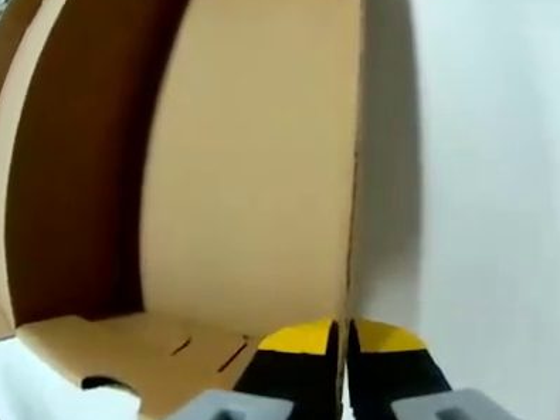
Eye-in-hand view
line length point (180, 380) to point (186, 241) (centimeters)	9
point (88, 94) depth (centimeters)	14
point (180, 380) depth value (centimeters)	10
